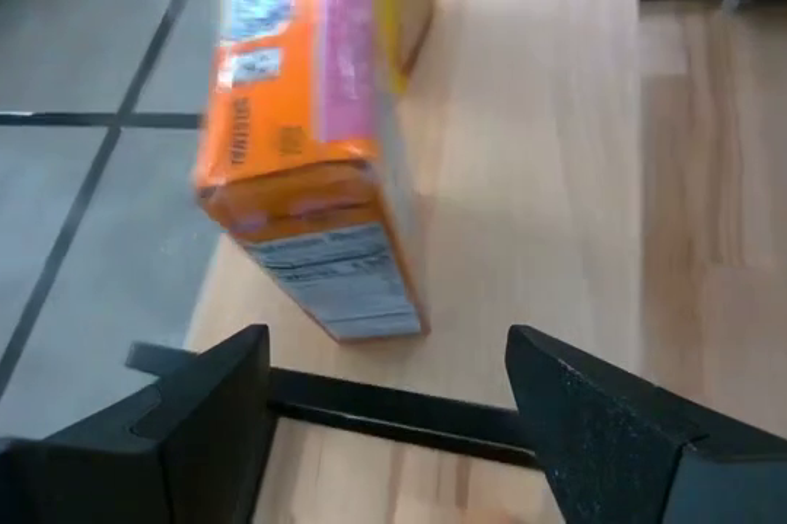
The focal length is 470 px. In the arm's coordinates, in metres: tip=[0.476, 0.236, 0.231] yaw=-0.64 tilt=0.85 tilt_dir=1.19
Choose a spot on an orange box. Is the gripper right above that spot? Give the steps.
Orange box: pixel (305, 182)
Going straight down, the gripper lands at: (430, 395)
Gap right in the image ≈ -0.011 m
Gap up in the image ≈ 0.028 m
Image right, in the arm's axes = (cos(yaw), sin(yaw)) = (cos(-0.64), sin(-0.64)) = (0.802, -0.597)
Image up, in the arm's axes = (-sin(yaw), cos(yaw)) = (0.597, 0.802)
Move = gap right * image right + gap up * image up = -0.011 * (0.802, -0.597) + 0.028 * (0.597, 0.802) = (0.008, 0.029) m
Goal = tip + move = (0.476, 0.236) + (0.008, 0.029) = (0.484, 0.265) m
Distance to move = sqrt(0.008^2 + 0.029^2) = 0.030 m
Lined up (within 0.02 m)? 0.030 >= 0.02, so no
